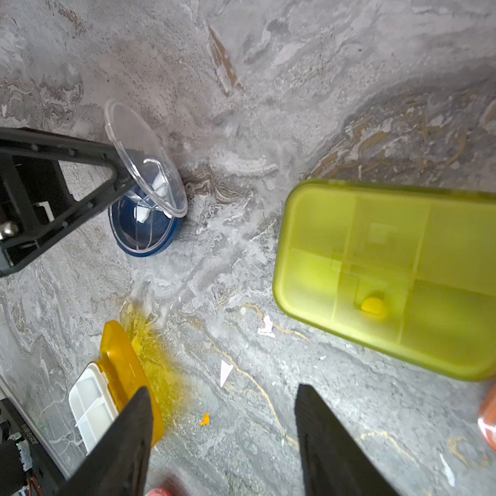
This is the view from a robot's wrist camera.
Which way should the end effector shift to line up with the lime-olive pillbox at (404,274), left or right? right
Which way should the end effector shift to line up with the round dark-blue pillbox at (144,227), left or right? left
up or down, end-effector frame, gripper line to the lime-olive pillbox at (404,274), how far
I need it in millimetres. Digits only. Use signs: + is down. -24
How far forward of the tool tip is the round dark-blue pillbox at (144,227), along the tool axis? I need it in millimetres. Digits only. 141
From the fingertips, how far forward (along the gripper axis) is the lime-olive pillbox at (404,274)? I need it in millimetres. Digits only. 38
